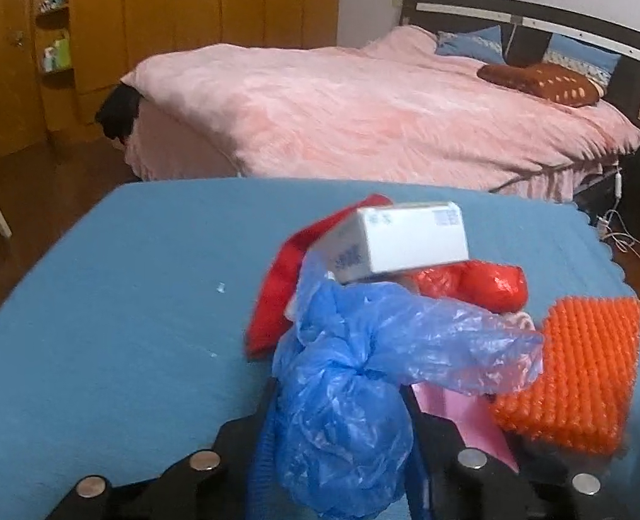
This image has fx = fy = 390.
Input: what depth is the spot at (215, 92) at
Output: Roughly 0.683 m
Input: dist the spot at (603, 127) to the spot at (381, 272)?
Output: Roughly 1.504 m
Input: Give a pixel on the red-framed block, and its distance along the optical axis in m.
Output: I can't spot any red-framed block.
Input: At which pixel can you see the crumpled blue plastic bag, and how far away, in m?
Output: (343, 413), 0.090 m
